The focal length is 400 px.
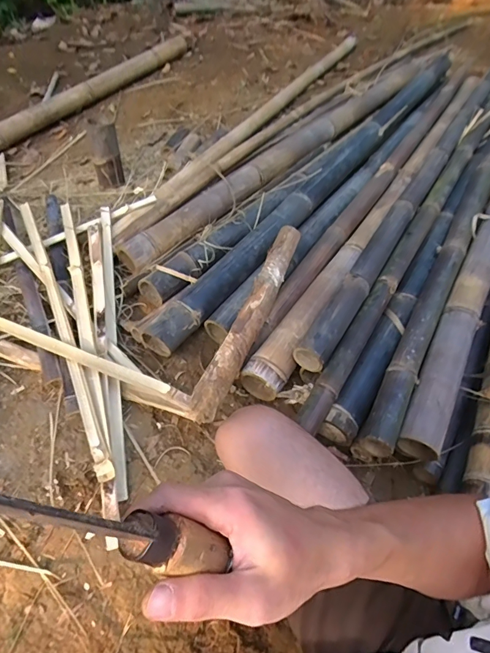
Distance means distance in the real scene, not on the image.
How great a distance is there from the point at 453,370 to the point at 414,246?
0.447 m

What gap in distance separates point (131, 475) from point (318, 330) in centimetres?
50.7

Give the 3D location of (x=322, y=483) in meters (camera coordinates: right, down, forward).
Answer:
(0.094, 0.191, 0.484)

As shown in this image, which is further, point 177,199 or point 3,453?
point 177,199

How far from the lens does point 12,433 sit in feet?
2.884

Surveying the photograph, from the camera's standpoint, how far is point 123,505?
794 millimetres

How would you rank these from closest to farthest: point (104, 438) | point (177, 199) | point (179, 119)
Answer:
1. point (104, 438)
2. point (177, 199)
3. point (179, 119)

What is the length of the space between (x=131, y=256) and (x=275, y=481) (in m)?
0.838

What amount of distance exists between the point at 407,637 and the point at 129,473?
1.880 ft

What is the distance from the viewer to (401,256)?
1130 millimetres

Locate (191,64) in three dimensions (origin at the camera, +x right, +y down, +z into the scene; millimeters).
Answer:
(-316, -1544, 2346)

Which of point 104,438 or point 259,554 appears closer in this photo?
point 259,554

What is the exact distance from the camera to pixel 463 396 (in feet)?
2.901

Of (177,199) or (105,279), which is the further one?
(177,199)

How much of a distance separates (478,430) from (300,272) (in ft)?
1.910

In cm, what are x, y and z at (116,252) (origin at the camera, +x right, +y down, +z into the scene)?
(-38.1, -22.0, 117.5)

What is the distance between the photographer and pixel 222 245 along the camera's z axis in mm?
1197

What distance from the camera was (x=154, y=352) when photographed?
1013 mm

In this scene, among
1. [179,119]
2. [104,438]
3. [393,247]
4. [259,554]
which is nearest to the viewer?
[259,554]

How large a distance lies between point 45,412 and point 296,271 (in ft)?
2.391

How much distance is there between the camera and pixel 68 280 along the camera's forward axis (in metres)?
1.128

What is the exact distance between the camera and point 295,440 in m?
0.502

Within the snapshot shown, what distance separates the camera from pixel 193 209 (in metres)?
1.281
